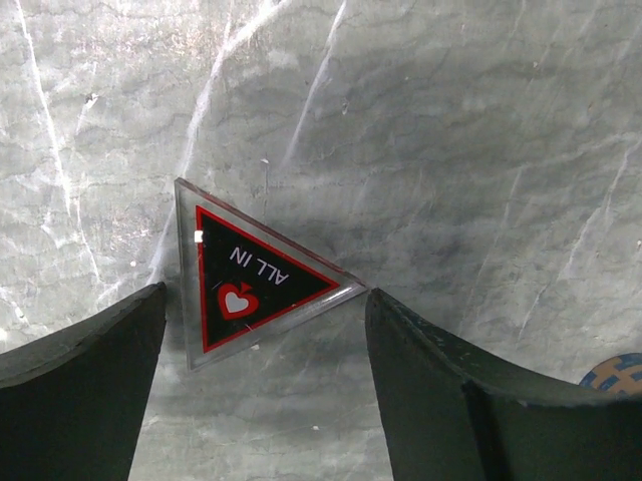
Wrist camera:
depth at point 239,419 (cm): 16.8
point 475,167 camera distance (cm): 14.4
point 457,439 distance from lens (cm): 7.4
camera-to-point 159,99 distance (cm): 12.8
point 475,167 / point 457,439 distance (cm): 9.4
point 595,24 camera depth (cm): 13.3
